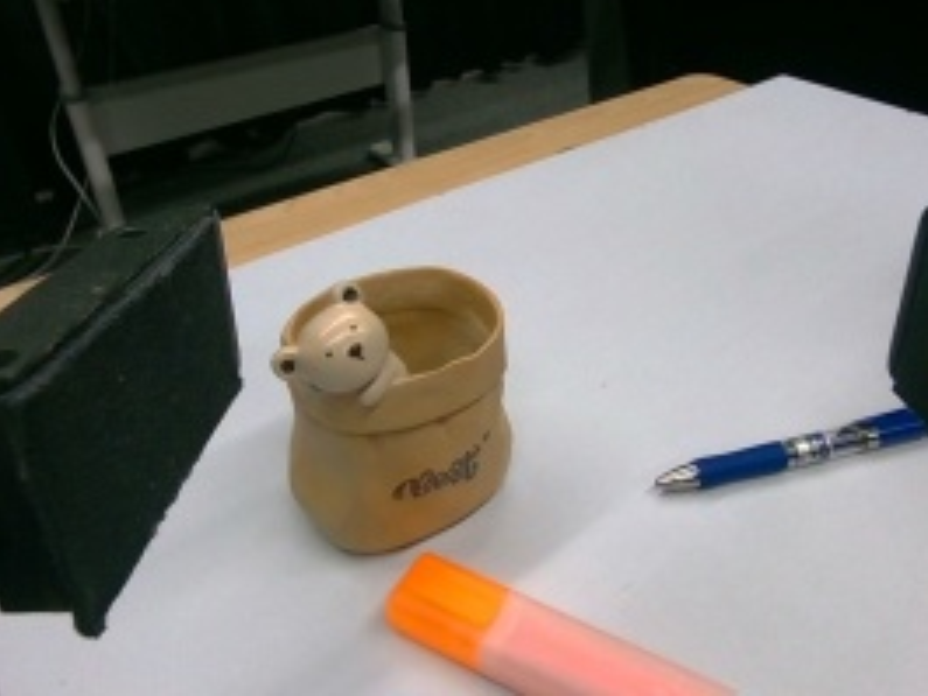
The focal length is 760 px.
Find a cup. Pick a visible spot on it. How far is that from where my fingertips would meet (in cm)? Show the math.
Where the fingertips would meet: at (578, 290), depth: about 11.2 cm
Cup: at (404, 410), depth: about 24.6 cm
Forward = object depth - fingertip depth = 24.6 - 11.2 = 13.4 cm
Right of the fingertips: about -4.4 cm
Down from the fingertips: about 4.1 cm
Straight-line distance = sqrt(forward^2 + right^2 + down^2) = sqrt(13.4^2 + (-4.4)^2 + 4.1^2) = 14.7 cm
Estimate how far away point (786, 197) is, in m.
0.52
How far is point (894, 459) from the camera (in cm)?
31.5
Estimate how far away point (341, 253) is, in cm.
46.2
